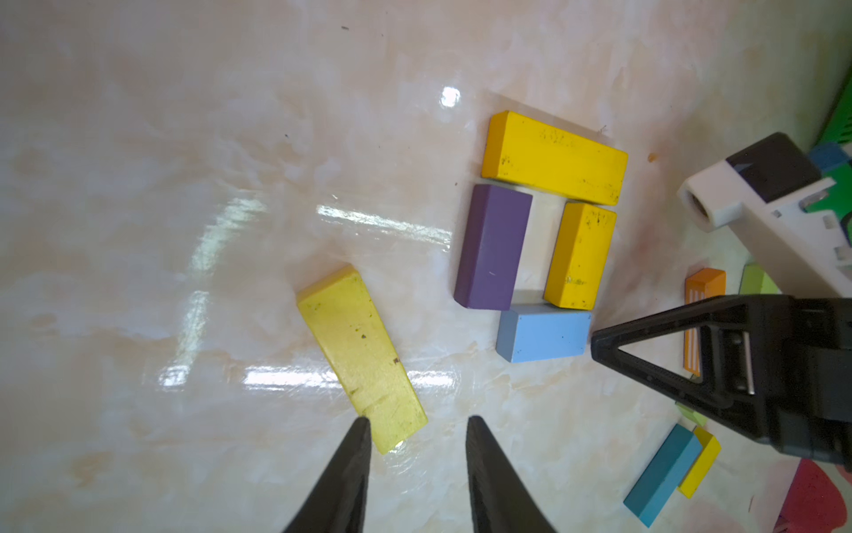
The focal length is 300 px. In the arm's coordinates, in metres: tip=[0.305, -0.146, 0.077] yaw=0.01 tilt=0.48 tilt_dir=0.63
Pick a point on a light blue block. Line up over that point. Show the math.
Light blue block: at (542, 332)
Spot straight below the gripper: (380, 354)
Error right in the picture ≈ 0.098 m
Error up in the picture ≈ -0.005 m, after correcting for the viewing angle (in raw pixels, the point is above the landing spot)
Picture right, in the arm's axes = (cos(yaw), sin(yaw)) = (cos(0.01), sin(0.01)) = (1.000, 0.010)
Picture up, in the arm's axes = (-sin(yaw), cos(yaw)) = (-0.010, 1.000)
Move = error right × picture right + error up × picture up = 0.098 × (1.000, 0.010) + (-0.005) × (-0.010, 1.000) = (0.098, -0.004) m
New position = tip + move = (0.305, -0.146) + (0.098, -0.004) = (0.403, -0.150) m
Length of the move = √(0.098² + (-0.004)²) = 0.098 m
Lined up to begin with (within 0.02 m)? 0.098 ≥ 0.02, so no
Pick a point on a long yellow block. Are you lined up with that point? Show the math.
Long yellow block: at (338, 312)
Spot straight below the gripper: (380, 354)
Error right in the picture ≈ -0.018 m
Error up in the picture ≈ 0.023 m
Picture right, in the arm's axes = (cos(yaw), sin(yaw)) = (cos(0.01), sin(0.01)) = (1.000, 0.010)
Picture up, in the arm's axes = (-sin(yaw), cos(yaw)) = (-0.010, 1.000)
Move = error right × picture right + error up × picture up = -0.018 × (1.000, 0.010) + 0.023 × (-0.010, 1.000) = (-0.018, 0.023) m
New position = tip + move = (0.305, -0.146) + (-0.018, 0.023) = (0.287, -0.123) m
Length of the move = √((-0.018)² + 0.023²) = 0.029 m
Lined up (within 0.02 m)? 0.029 ≥ 0.02, so no
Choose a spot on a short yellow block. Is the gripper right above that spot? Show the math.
Short yellow block: at (587, 226)
Spot straight below the gripper: (380, 354)
Error right in the picture ≈ 0.126 m
Error up in the picture ≈ 0.052 m
Picture right, in the arm's axes = (cos(yaw), sin(yaw)) = (cos(0.01), sin(0.01)) = (1.000, 0.010)
Picture up, in the arm's axes = (-sin(yaw), cos(yaw)) = (-0.010, 1.000)
Move = error right × picture right + error up × picture up = 0.126 × (1.000, 0.010) + 0.052 × (-0.010, 1.000) = (0.125, 0.053) m
New position = tip + move = (0.305, -0.146) + (0.125, 0.053) = (0.430, -0.093) m
Length of the move = √(0.125² + 0.053²) = 0.136 m
Lined up (within 0.02 m)? 0.136 ≥ 0.02, so no
